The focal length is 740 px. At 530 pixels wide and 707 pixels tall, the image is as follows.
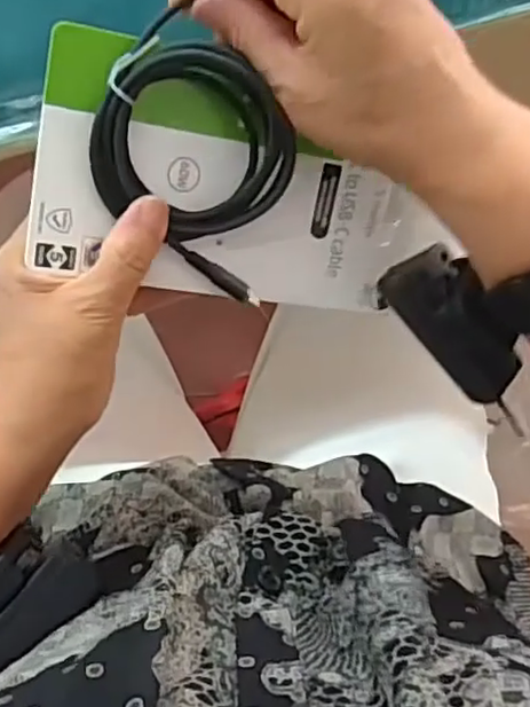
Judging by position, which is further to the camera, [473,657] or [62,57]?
[62,57]

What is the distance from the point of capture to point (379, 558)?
0.962ft

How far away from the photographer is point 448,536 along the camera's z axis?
17.80 inches

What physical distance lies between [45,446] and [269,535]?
0.340ft

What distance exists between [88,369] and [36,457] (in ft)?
0.146

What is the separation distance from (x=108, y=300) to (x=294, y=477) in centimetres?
17.3

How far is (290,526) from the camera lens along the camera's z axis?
12.94 inches

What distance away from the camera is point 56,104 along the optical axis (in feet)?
0.955

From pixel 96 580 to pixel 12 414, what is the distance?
0.090 meters

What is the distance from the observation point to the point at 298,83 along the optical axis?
0.922 feet

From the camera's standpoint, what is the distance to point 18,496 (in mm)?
312

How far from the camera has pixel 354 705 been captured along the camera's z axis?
23.9cm

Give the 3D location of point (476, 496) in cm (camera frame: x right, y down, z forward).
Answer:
(15.0, 10.4, 56.3)

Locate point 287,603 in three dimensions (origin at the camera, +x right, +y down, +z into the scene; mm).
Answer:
(8, 99, 300)

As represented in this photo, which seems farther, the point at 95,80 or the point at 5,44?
the point at 5,44

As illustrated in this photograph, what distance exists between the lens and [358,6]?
259 mm

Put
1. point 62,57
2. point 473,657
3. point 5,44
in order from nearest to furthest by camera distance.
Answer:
point 473,657 < point 62,57 < point 5,44

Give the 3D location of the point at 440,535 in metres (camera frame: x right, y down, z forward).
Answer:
(0.099, 0.105, 0.448)

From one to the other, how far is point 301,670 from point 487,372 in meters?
0.155

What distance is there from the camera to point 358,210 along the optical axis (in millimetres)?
356

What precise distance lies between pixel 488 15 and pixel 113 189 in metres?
0.221

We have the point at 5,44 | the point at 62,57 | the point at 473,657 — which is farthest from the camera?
the point at 5,44
